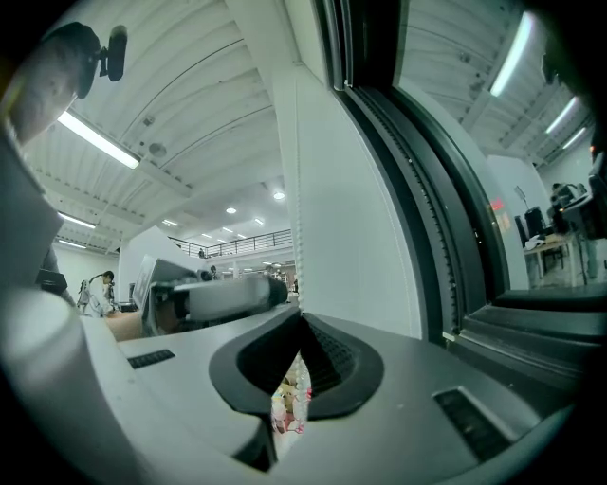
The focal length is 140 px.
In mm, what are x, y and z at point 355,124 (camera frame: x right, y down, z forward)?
(160, -344, 336)

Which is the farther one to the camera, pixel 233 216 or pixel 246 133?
pixel 233 216

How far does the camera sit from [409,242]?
0.243 m

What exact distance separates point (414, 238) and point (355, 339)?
26.5cm

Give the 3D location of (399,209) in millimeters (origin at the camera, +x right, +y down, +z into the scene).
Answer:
(205, -66, 258)

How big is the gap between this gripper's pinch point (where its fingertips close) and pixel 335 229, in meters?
0.217

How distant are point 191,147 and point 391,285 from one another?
2126 millimetres

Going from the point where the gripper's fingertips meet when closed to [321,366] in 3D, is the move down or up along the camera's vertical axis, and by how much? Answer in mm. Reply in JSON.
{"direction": "down", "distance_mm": 26}

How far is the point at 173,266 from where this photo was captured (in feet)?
0.431

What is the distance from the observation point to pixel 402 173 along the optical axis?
259mm

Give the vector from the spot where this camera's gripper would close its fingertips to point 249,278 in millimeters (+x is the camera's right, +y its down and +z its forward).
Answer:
(-33, -24, 2)

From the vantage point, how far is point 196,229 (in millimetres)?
3543

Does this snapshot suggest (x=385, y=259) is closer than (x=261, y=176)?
Yes

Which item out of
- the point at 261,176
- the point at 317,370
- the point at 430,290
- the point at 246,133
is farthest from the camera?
the point at 261,176

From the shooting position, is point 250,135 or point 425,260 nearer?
point 425,260

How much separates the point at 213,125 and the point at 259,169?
755 mm

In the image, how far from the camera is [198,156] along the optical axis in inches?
55.82

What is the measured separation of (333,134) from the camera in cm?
34.8

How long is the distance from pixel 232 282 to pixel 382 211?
301 millimetres

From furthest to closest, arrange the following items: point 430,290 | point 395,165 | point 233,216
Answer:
point 233,216
point 395,165
point 430,290

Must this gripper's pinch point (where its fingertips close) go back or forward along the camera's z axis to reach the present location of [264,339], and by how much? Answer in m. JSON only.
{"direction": "back", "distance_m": 0.041}

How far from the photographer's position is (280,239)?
4100 millimetres

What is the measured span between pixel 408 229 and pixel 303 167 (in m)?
0.287

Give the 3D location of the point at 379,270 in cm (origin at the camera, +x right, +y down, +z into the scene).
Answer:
(15.3, 5.6, 25.4)

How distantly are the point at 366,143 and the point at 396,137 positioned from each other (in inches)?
3.42

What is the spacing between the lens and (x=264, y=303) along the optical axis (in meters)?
0.103

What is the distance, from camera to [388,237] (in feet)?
0.863
